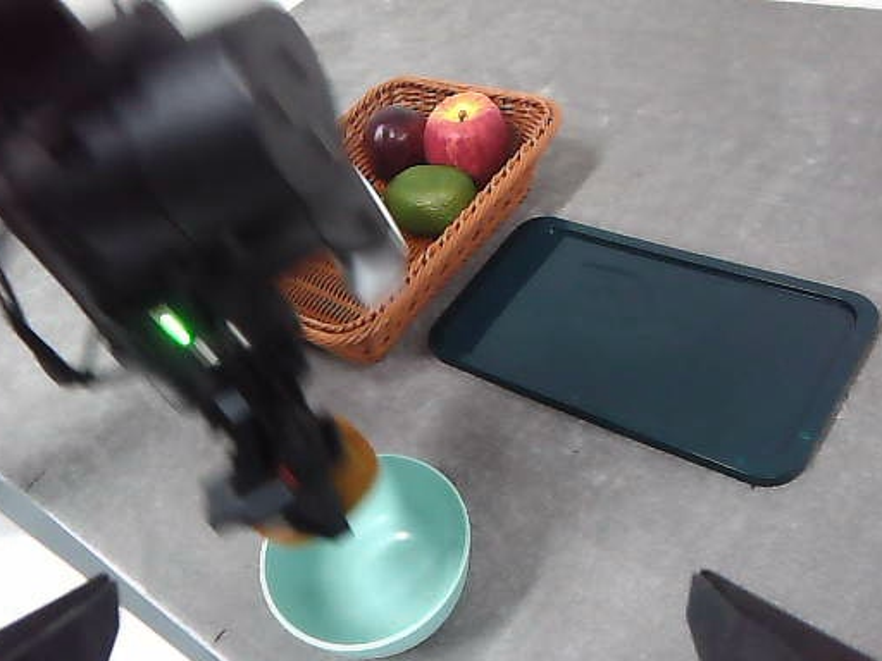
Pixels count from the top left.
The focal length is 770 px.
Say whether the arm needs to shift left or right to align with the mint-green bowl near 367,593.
Pretty sure it's left.
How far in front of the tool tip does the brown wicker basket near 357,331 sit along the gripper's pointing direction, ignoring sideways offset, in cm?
I'd say 40.3 cm.
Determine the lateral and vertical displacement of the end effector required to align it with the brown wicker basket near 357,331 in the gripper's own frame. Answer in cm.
The in-plane displacement from the gripper axis to the brown wicker basket near 357,331 amounts to 3.1 cm to the left and 6.7 cm down.
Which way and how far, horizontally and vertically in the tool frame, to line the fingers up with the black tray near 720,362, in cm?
To center the black tray near 720,362 on the tool axis, the gripper moves 20.6 cm to the right and 8.2 cm down.
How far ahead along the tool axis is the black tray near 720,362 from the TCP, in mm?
Roughly 379 mm ahead of the tips.
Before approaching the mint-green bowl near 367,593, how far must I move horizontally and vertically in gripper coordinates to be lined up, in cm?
To line the gripper up with the mint-green bowl near 367,593 in its own frame, it should move 2.1 cm to the left and 19.5 cm down.
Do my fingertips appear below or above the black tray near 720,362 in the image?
The fingertips appear below the black tray near 720,362 in the image.
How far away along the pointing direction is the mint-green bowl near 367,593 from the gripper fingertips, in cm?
The mint-green bowl near 367,593 is 28.6 cm ahead.
